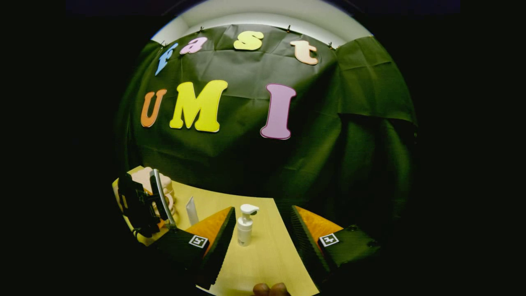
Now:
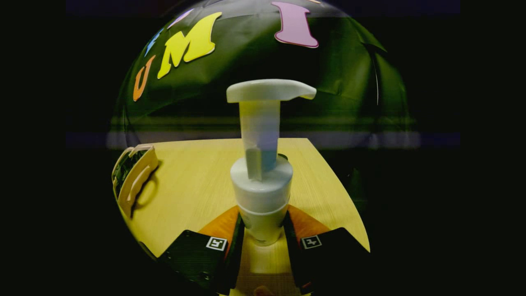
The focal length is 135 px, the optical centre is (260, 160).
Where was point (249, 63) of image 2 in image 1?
[240, 144]
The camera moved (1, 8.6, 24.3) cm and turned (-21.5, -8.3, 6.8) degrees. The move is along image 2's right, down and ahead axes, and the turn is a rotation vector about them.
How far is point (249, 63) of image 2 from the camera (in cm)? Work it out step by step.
Same point in image 1: (240, 144)
Lens distortion: too large to triangulate
Estimated depth: about 40.6 cm
